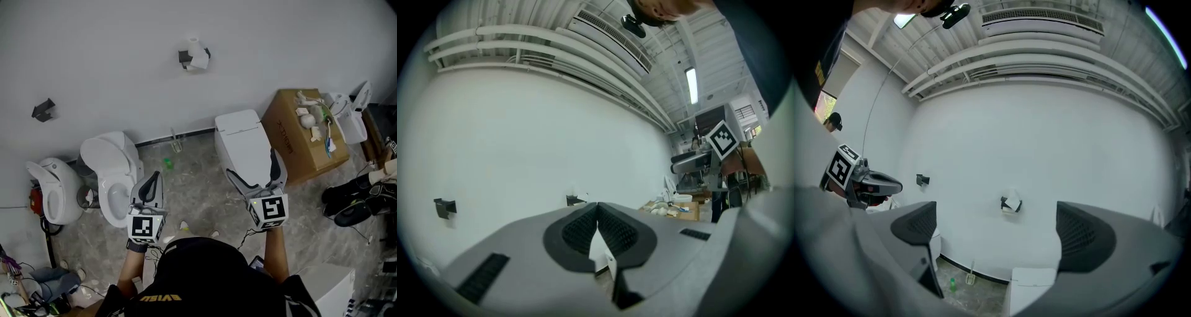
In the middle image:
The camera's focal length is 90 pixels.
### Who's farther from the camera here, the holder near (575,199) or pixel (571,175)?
Pixel (571,175).

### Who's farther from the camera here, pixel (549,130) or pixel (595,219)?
Pixel (549,130).

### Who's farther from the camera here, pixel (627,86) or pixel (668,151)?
Pixel (668,151).

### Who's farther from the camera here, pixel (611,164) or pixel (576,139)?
Pixel (611,164).

